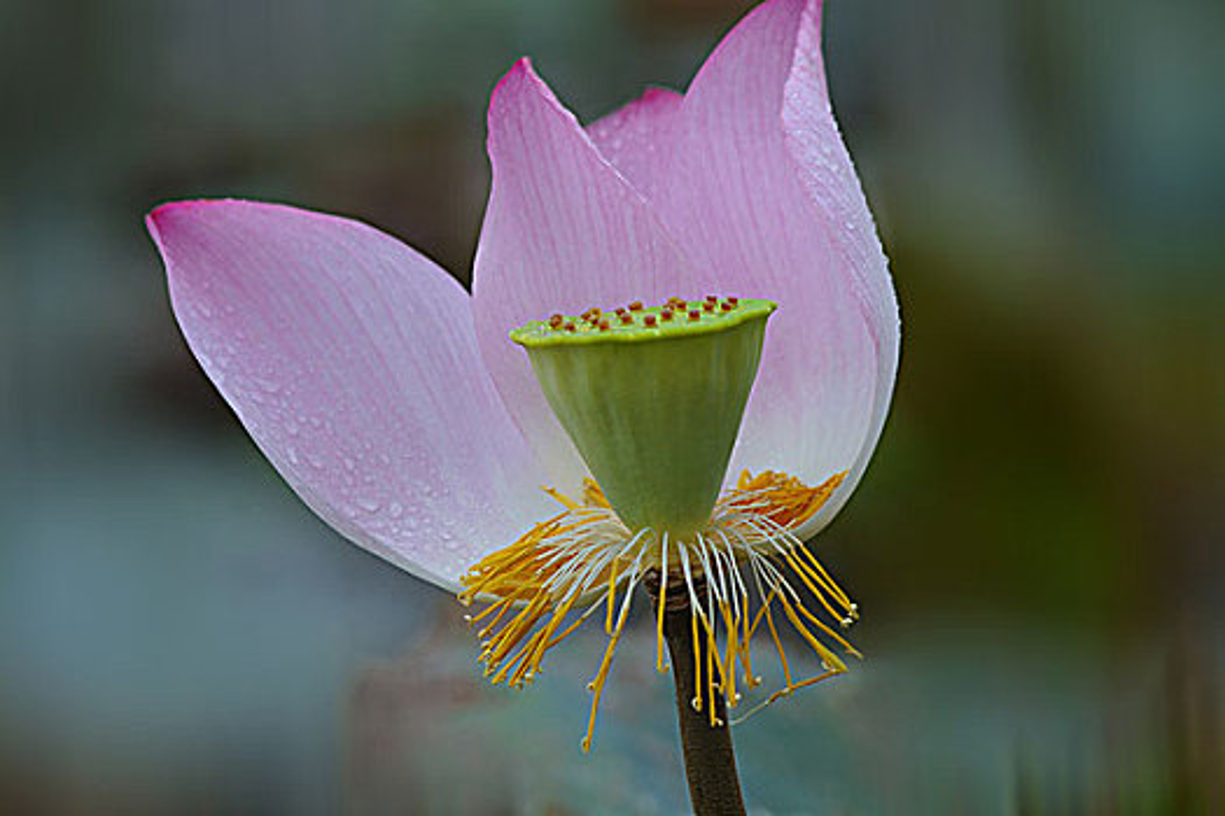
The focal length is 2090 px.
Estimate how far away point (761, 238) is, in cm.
34.5
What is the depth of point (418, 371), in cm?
35.1
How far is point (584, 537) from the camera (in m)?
0.35
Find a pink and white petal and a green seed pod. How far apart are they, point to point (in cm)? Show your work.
Pink and white petal: at (554, 248), depth ≈ 35.6 cm
Green seed pod: at (652, 399), depth ≈ 31.9 cm
Gap across the image ≈ 3.0 cm
Depth gap = 35.6 − 31.9 = 3.7 cm
Distance = √(gap across the image² + depth gap²) = √(3.0² + 3.7²) = 4.8 cm
